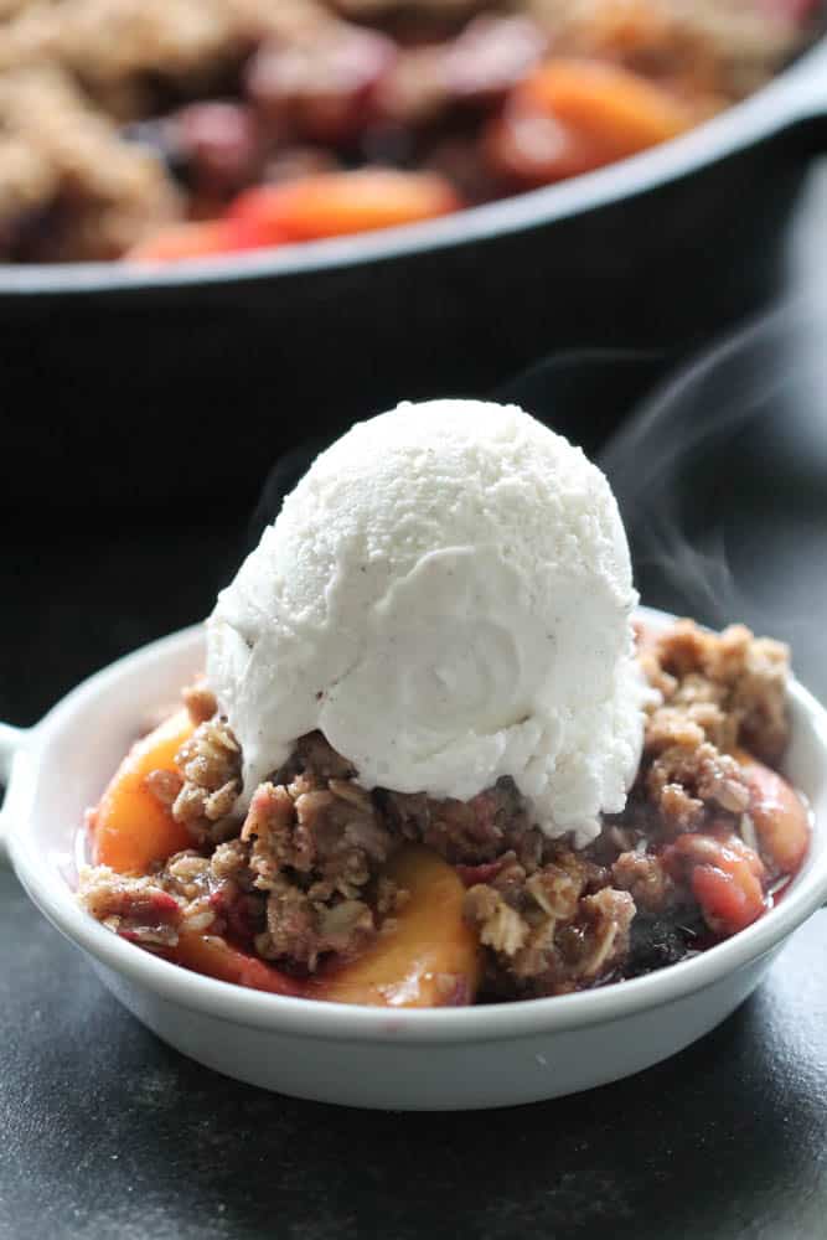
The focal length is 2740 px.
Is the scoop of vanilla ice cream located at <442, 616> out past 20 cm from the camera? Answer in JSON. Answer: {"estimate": true}
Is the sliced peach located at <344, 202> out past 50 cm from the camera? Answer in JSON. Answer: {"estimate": true}
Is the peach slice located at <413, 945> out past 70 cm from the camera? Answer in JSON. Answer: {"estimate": false}
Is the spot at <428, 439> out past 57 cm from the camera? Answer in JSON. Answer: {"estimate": false}
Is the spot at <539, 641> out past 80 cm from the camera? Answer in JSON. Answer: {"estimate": false}
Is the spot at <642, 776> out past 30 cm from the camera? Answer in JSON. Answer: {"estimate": true}
